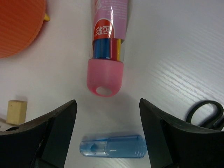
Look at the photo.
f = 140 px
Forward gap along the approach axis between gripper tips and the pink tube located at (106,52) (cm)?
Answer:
Approximately 4.2 cm
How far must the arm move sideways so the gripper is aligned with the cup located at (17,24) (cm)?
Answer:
11.2 cm left
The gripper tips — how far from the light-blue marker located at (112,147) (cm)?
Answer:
Approximately 6.3 cm
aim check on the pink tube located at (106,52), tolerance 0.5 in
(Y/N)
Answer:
N
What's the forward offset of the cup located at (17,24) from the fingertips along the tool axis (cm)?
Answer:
Approximately 8.5 cm
